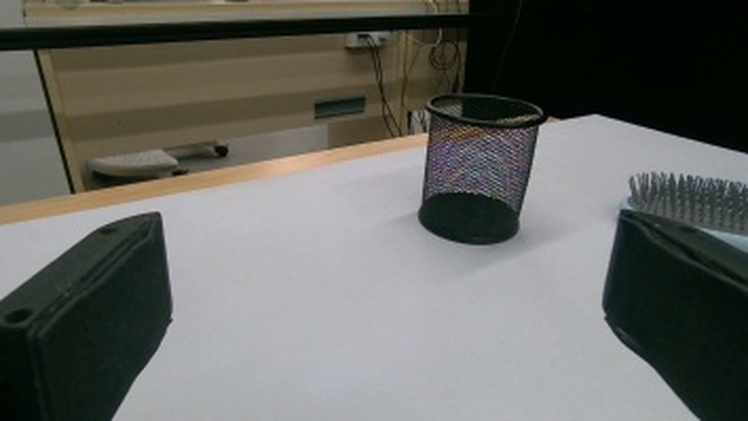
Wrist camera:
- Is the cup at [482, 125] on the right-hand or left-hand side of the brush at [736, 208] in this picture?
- Left.
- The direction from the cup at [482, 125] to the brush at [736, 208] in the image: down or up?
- Down.
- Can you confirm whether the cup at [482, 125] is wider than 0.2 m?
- No.
